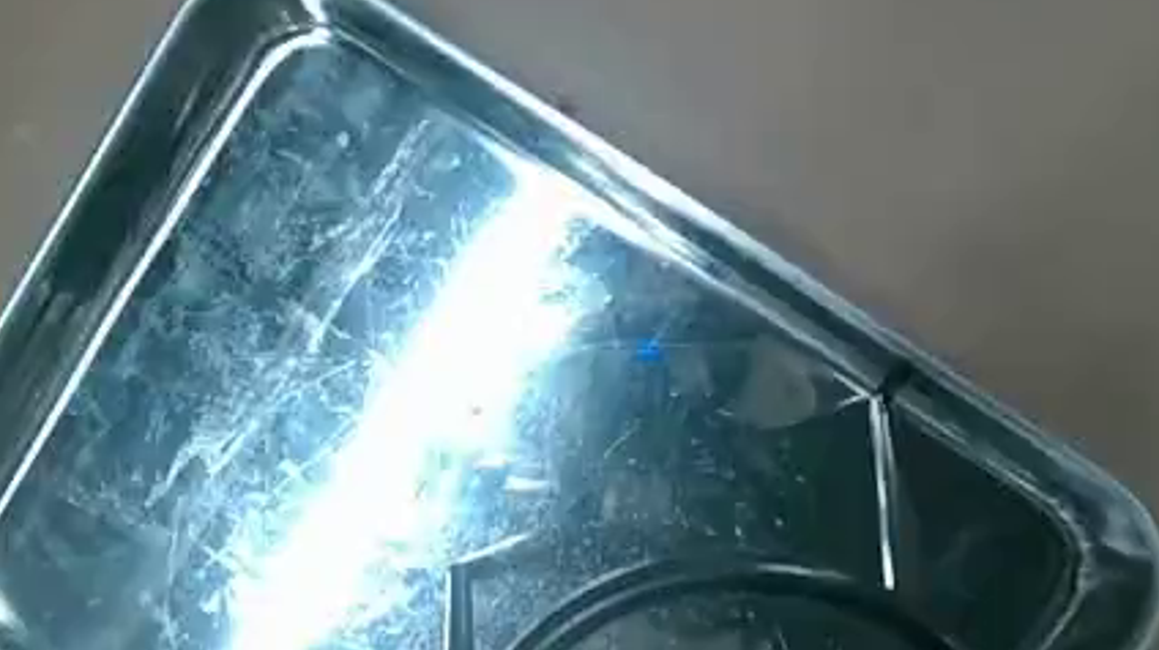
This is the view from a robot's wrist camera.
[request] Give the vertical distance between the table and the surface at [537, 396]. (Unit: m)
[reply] 0.000 m
